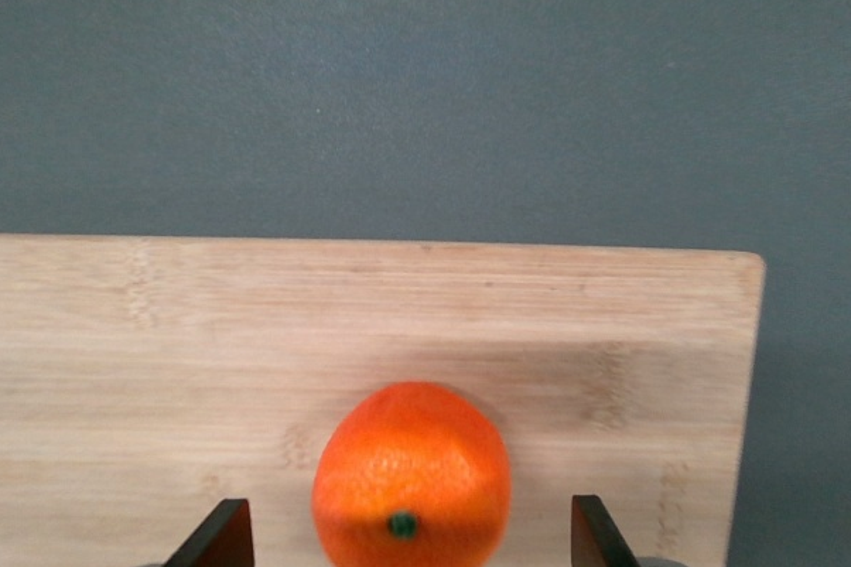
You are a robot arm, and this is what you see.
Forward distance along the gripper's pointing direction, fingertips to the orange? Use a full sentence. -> The along-axis distance from the fingertips to the orange works out to 7 mm.
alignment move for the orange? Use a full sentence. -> Aligning the claw with the orange in the end effector's frame takes 1 mm left and 15 mm up.
